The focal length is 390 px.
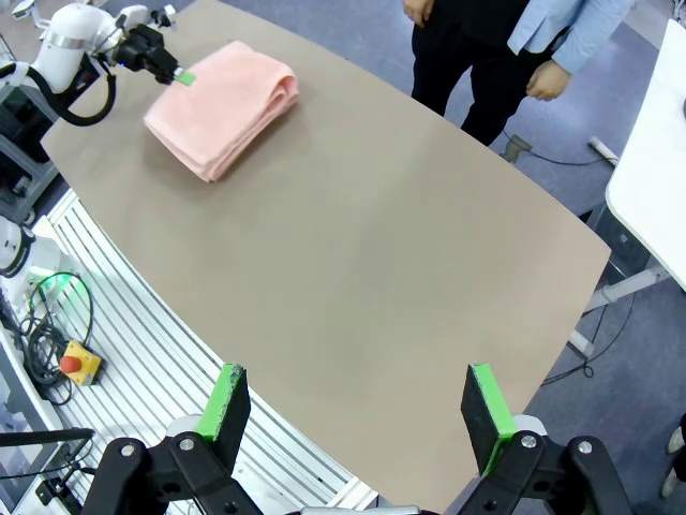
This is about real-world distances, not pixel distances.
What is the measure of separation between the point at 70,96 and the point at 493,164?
83.29 inches

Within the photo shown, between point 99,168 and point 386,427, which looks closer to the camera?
point 386,427

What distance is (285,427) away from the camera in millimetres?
690

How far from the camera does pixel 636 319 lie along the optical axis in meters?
1.381

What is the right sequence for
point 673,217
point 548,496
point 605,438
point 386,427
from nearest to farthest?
point 548,496, point 386,427, point 673,217, point 605,438

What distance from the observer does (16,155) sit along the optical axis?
1.346 metres

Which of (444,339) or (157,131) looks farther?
(157,131)

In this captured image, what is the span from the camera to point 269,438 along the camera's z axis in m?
0.684

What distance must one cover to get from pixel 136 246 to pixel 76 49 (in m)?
0.400

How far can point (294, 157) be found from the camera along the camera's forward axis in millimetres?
682

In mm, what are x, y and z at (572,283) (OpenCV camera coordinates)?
(400, 34, 603)

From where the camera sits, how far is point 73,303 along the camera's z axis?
2.519ft

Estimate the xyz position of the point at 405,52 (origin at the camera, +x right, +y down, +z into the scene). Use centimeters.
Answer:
(32.5, -114.4, 186.5)

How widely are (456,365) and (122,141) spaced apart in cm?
78.9

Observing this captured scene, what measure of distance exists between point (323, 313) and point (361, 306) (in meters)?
0.061

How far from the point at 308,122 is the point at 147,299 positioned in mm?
503

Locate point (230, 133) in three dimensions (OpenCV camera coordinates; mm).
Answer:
(-195, -223, 618)

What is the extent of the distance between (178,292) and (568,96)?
2.066 metres

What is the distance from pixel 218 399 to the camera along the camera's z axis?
11.9 cm

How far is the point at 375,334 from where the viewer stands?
0.591 meters

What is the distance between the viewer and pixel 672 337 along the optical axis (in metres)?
1.342

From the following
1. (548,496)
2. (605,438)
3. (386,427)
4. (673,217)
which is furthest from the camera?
(605,438)

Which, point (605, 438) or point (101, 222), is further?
point (605, 438)
